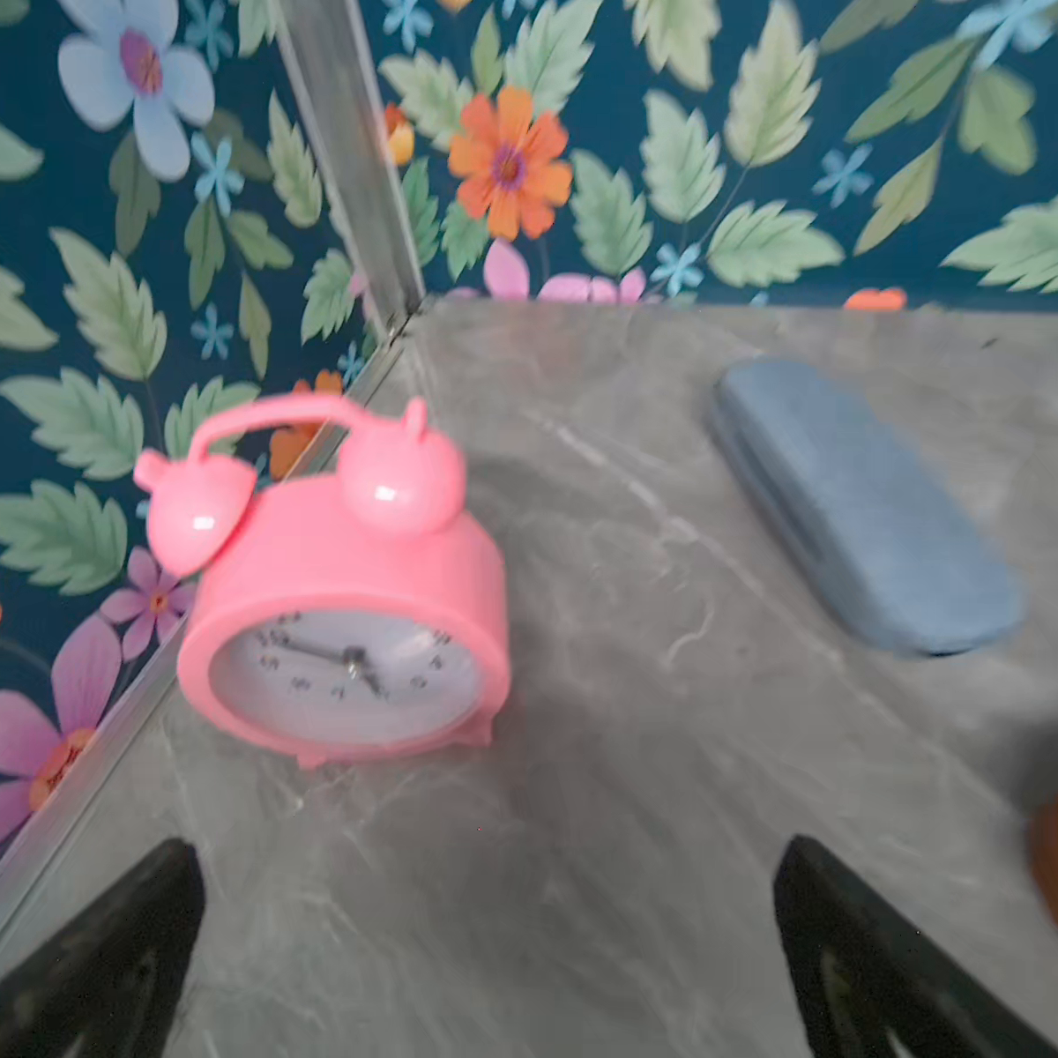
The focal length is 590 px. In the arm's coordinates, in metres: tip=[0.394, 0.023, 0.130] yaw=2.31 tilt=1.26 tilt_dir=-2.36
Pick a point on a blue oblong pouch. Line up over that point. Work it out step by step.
Blue oblong pouch: pixel (899, 563)
Spot straight below the gripper: (553, 1001)
Offset right in the picture ≈ 0.137 m
Offset up in the picture ≈ 0.112 m
Picture right, in the arm's axes = (cos(yaw), sin(yaw)) = (cos(2.31), sin(2.31)) = (-0.674, 0.739)
Picture up, in the arm's axes = (-sin(yaw), cos(yaw)) = (-0.739, -0.674)
Move = offset right · picture right + offset up · picture up = 0.137 · (-0.674, 0.739) + 0.112 · (-0.739, -0.674) = (-0.175, 0.026) m
New position = tip + move = (0.394, 0.023) + (-0.175, 0.026) = (0.219, 0.049) m
Length of the move = √((-0.175)² + 0.026²) = 0.177 m
Lined up before moving (within 0.02 m)? 0.177 ≥ 0.02, so no
